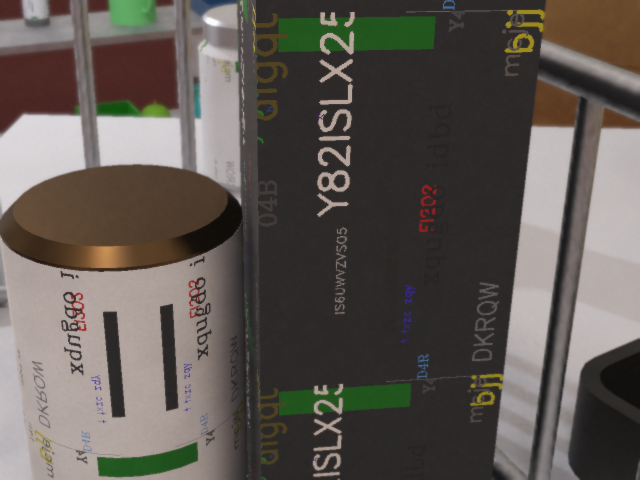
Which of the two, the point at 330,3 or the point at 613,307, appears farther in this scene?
the point at 613,307

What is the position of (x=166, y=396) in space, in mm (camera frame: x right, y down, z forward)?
(-41, 42, 260)

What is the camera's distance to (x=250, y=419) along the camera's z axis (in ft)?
1.041

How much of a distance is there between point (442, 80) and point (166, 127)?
495mm

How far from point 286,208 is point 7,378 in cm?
21.6

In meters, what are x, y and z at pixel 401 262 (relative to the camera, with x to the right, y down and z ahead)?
(0.021, 0.006, 0.252)

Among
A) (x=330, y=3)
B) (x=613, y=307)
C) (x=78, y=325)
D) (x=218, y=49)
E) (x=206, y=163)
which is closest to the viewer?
(x=330, y=3)

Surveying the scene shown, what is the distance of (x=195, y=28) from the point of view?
182.2 centimetres

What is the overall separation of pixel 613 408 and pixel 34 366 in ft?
0.626

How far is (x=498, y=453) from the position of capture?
1.135 feet

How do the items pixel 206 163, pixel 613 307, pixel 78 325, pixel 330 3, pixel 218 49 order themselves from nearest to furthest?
pixel 330 3, pixel 78 325, pixel 613 307, pixel 218 49, pixel 206 163

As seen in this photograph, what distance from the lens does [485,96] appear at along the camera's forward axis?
0.236 meters

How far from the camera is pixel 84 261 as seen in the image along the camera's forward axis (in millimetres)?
241

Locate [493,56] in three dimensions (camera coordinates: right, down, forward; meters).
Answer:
(0.041, -0.044, 0.232)

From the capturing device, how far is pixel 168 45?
354.4 cm

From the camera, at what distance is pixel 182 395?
0.262m

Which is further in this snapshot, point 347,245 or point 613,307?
point 613,307

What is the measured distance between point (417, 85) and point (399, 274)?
0.051 metres

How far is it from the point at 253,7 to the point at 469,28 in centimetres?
5.1

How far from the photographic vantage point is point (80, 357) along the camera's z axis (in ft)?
0.826

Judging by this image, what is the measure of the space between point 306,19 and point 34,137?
1.640 ft

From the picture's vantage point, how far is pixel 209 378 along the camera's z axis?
267 mm

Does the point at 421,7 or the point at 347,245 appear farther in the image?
the point at 347,245
